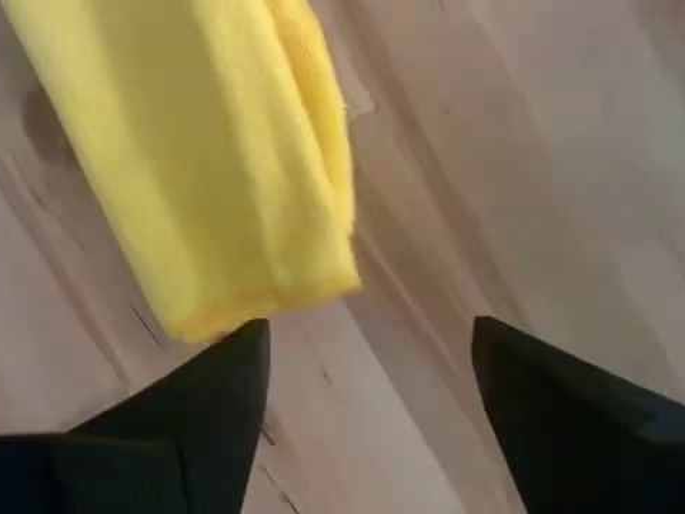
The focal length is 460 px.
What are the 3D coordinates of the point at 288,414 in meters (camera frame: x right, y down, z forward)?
(-0.020, 0.059, 0.174)

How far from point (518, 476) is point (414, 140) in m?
0.111

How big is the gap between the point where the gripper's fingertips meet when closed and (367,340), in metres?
0.061

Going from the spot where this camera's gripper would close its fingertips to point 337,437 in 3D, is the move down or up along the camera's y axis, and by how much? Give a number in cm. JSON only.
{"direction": "down", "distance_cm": 4.9}

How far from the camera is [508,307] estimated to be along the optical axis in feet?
0.539

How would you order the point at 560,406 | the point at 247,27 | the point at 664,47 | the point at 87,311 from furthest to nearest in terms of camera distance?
the point at 87,311, the point at 664,47, the point at 247,27, the point at 560,406

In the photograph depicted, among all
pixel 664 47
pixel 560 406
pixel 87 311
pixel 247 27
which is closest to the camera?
pixel 560 406

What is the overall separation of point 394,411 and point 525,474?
0.090m

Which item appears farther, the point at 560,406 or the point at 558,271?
the point at 558,271

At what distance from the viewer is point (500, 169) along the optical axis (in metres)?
0.160

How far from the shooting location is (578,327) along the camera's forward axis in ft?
0.536

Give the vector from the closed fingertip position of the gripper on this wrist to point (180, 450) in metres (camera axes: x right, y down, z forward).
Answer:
(-0.028, 0.005, -0.052)

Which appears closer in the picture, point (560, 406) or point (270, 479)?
point (560, 406)

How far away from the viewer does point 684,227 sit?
158 mm

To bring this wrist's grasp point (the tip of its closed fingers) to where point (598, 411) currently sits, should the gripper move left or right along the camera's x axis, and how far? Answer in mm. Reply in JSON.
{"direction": "right", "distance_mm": 27}

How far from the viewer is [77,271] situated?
174 mm

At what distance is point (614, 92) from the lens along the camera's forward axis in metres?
0.156

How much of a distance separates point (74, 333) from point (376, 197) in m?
0.127

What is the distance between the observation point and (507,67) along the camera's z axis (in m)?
0.157

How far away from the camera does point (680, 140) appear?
155mm

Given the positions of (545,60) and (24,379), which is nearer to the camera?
(545,60)

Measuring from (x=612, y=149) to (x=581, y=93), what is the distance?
0.071 feet

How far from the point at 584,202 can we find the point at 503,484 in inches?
4.17

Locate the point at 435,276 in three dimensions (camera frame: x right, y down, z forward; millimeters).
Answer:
(33, 7, 165)

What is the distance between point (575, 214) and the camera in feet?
0.525

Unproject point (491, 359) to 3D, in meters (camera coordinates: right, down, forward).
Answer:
(0.030, 0.021, 0.094)

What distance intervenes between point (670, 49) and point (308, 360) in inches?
6.34
